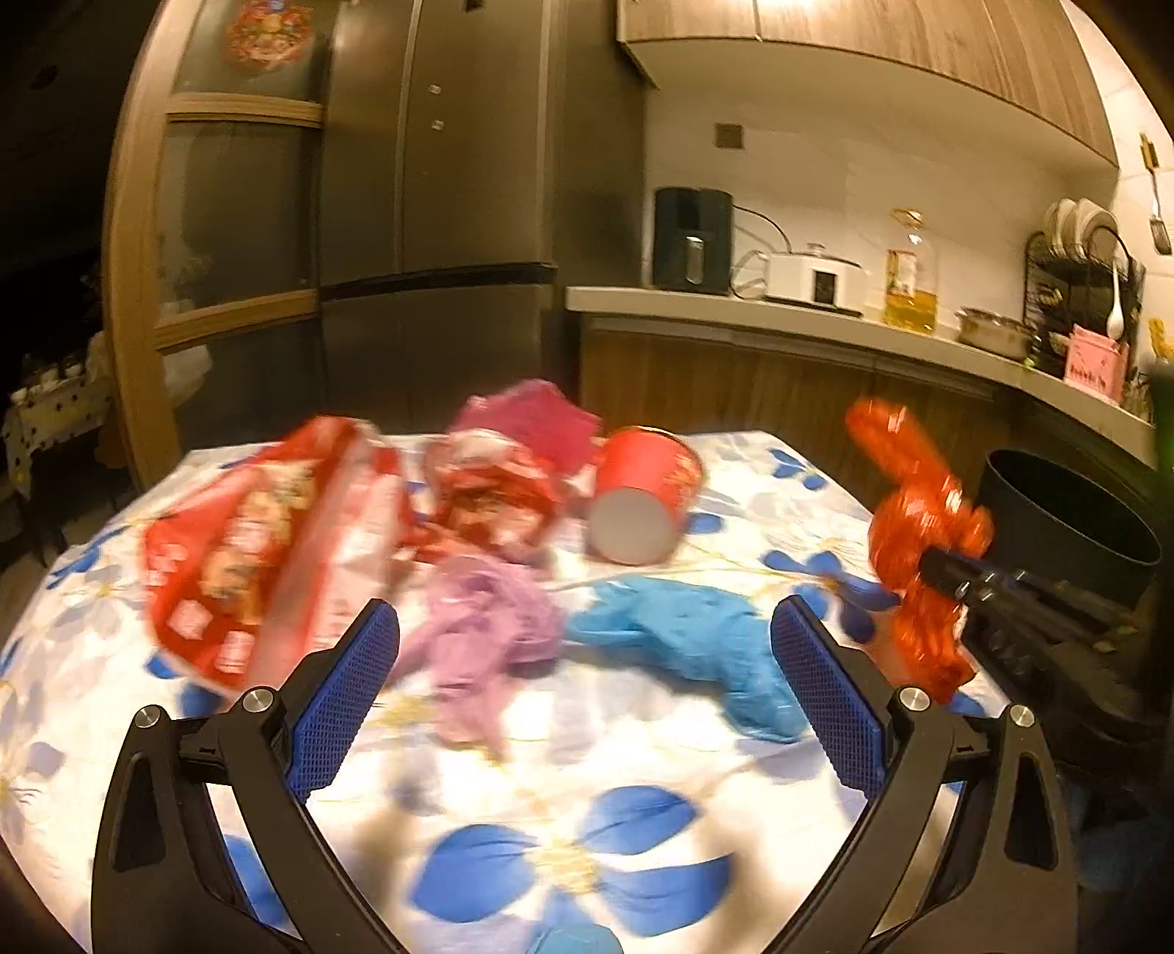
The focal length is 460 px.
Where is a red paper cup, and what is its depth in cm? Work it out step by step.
Position in the image: (650, 475)
Endpoints: (595, 488), (689, 505)
Apparent size = √((689 − 595)² + (505 − 488)²) = 96 px
Physical size ≈ 5.6 cm
Distance from the camera = focal length × physical size / apparent size = 460 × 5.6 / 96 = 26.8 cm
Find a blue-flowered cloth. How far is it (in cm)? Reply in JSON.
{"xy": [629, 813], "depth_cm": 12.8}
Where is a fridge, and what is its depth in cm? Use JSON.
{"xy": [483, 133], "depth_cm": 68.2}
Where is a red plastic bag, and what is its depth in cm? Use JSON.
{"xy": [263, 568], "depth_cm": 14.8}
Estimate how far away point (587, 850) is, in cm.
11.5
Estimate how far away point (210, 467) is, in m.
0.373
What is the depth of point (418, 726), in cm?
15.4
